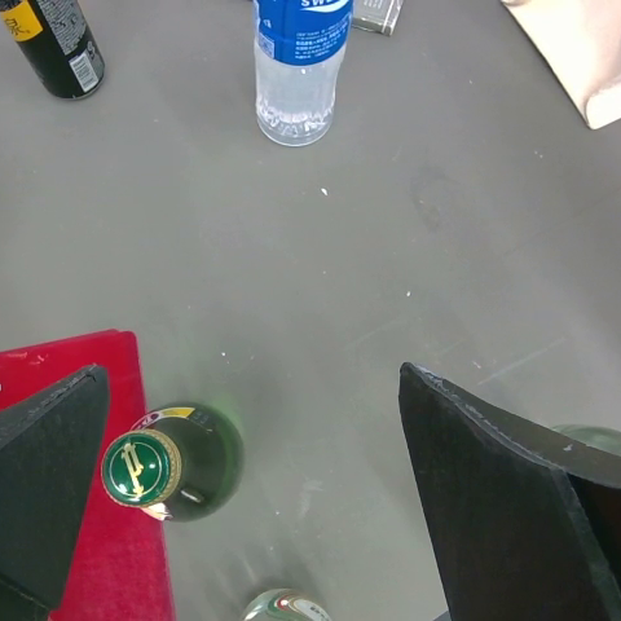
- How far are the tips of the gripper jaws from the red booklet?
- The distance separating the red booklet from the fingertips is 10.3 inches.
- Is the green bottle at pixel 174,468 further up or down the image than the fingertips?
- In the image, the green bottle at pixel 174,468 appears further down.
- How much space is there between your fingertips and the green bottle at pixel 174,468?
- The separation between the fingertips and the green bottle at pixel 174,468 measures 2.3 inches.
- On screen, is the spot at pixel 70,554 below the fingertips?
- Yes.
